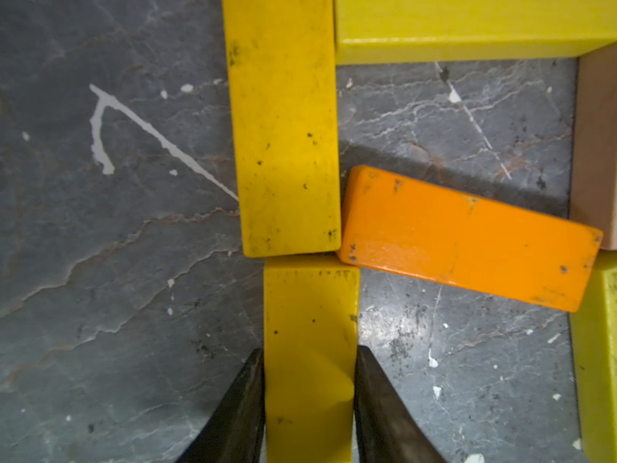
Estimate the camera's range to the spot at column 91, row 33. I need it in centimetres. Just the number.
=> 7.5
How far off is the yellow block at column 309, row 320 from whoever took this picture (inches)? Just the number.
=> 3.1
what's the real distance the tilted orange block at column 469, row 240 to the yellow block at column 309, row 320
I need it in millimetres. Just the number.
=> 55
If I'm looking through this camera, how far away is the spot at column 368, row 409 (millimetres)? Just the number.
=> 76
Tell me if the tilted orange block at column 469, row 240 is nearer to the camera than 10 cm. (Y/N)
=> Y.
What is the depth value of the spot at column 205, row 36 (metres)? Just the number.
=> 0.078
